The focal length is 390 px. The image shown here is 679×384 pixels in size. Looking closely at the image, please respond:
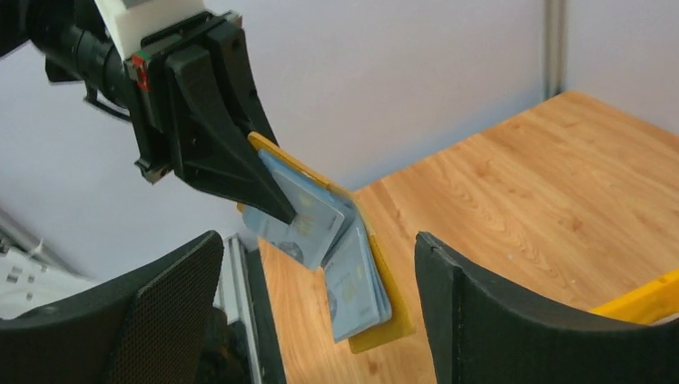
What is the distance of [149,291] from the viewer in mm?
90

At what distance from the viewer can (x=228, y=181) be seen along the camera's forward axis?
26.4cm

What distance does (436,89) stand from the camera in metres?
0.746

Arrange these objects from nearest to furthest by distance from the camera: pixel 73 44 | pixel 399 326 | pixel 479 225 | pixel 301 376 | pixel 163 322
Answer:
pixel 163 322, pixel 399 326, pixel 73 44, pixel 301 376, pixel 479 225

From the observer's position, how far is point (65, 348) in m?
0.062

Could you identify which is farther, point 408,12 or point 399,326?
point 408,12

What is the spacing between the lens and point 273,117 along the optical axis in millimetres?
680

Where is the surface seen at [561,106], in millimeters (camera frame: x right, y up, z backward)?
(436, 168, -767)

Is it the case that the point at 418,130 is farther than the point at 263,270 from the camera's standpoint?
Yes

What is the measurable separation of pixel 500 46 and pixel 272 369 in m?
0.689

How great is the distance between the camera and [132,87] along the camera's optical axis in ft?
0.672

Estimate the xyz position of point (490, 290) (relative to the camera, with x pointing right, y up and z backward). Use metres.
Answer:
(0.034, -0.022, -0.089)

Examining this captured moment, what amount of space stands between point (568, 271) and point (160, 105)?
52.2 cm

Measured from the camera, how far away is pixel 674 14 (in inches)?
21.63

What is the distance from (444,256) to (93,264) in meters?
0.800

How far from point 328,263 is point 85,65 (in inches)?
7.86

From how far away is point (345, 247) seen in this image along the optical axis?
0.246 metres

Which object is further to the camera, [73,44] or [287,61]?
[287,61]

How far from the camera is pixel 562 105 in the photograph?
0.766 m

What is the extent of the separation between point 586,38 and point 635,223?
36.4 cm

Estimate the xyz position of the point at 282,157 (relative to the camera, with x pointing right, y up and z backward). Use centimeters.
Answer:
(-3.5, 2.1, -23.8)

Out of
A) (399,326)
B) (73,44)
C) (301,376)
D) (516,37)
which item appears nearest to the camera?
(399,326)

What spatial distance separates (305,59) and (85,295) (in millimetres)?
609
